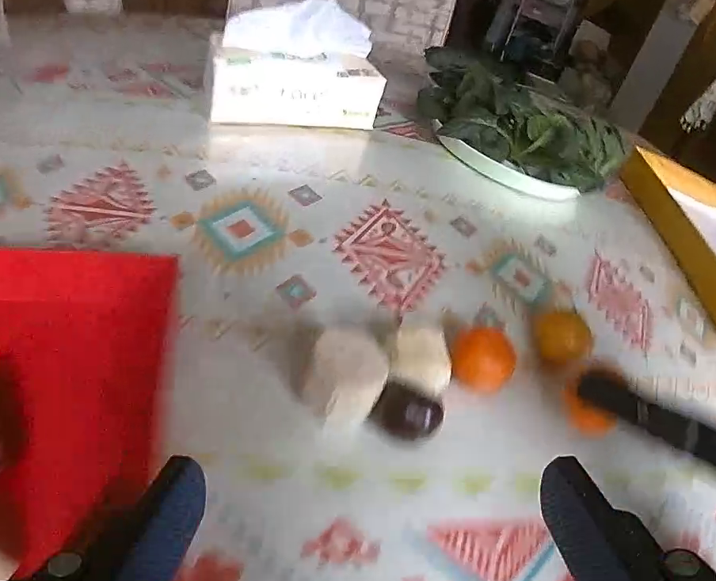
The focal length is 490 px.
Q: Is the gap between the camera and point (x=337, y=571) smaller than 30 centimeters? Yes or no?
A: yes
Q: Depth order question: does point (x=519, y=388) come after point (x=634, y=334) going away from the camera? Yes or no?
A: no
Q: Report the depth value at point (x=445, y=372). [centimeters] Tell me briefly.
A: By my estimate, point (x=445, y=372) is 21.1 centimeters from the camera.
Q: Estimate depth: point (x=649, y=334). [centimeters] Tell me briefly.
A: The depth of point (x=649, y=334) is 31.9 centimeters.
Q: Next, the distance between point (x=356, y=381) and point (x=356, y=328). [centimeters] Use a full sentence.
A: A string stretched from point (x=356, y=381) to point (x=356, y=328) would measure 6.4 centimeters.
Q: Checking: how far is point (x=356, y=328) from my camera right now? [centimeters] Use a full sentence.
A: The estimated depth of point (x=356, y=328) from the camera is 25.1 centimeters.
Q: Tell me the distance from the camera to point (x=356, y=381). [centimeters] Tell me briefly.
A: Point (x=356, y=381) is at a depth of 19.0 centimeters.
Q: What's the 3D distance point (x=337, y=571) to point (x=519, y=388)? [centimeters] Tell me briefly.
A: Between point (x=337, y=571) and point (x=519, y=388), the distance is 14.0 centimeters.
